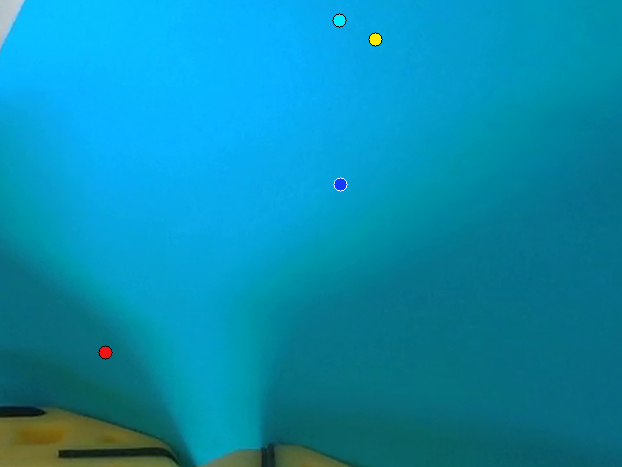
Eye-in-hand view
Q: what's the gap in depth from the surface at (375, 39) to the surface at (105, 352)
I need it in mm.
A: 44
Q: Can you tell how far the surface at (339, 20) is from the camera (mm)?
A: 72
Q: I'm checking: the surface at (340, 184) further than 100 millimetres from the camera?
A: No
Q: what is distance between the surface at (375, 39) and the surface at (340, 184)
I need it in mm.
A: 18
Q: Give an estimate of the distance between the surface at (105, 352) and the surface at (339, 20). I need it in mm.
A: 81
